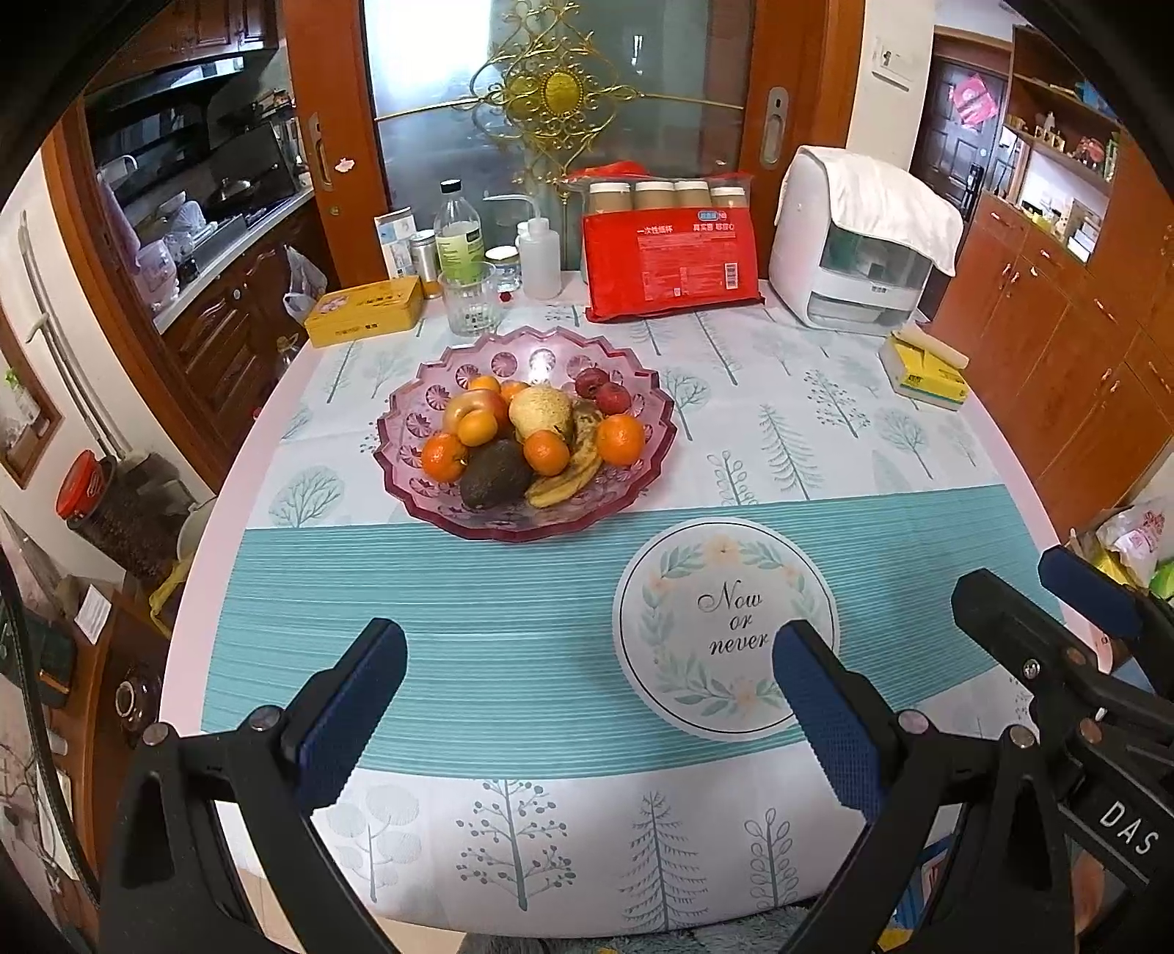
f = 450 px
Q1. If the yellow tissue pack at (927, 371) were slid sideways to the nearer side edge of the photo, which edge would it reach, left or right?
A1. right

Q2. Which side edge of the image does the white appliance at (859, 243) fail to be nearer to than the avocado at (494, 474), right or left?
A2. left

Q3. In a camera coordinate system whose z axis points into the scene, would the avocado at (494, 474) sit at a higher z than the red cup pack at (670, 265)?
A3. no

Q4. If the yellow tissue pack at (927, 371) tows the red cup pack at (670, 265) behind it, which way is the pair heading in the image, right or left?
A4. right

